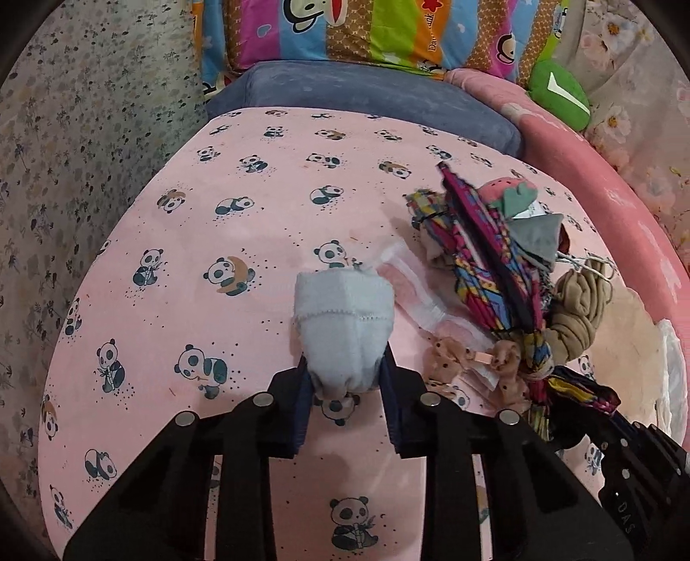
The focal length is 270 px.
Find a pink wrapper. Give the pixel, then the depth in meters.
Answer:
[410, 285], 0.177 meters

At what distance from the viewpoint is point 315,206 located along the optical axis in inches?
8.49

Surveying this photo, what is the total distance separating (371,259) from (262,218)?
0.304 ft

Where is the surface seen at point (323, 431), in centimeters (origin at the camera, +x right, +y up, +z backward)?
(-1.1, -8.0, -12.5)

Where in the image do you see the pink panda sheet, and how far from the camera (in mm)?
(215, 181), 226 mm

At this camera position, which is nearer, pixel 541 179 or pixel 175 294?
pixel 175 294

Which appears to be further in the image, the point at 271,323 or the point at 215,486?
the point at 271,323

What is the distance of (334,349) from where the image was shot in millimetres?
97

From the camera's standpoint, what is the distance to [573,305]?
136 mm

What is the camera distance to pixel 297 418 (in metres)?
0.07

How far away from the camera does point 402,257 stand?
0.615 feet

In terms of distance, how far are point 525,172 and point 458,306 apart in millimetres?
345

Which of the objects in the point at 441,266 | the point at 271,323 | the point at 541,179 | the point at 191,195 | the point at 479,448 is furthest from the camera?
the point at 541,179

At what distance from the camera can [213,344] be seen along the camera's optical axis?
5.61 inches

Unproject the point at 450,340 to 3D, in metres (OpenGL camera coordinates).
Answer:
(0.059, -0.034, -0.139)

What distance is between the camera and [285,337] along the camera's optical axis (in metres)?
0.15

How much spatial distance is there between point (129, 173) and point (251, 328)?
0.53 m

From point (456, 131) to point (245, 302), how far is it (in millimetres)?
591

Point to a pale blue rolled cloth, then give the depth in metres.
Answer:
[343, 319], 0.100 metres

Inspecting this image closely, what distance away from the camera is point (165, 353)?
0.436 feet
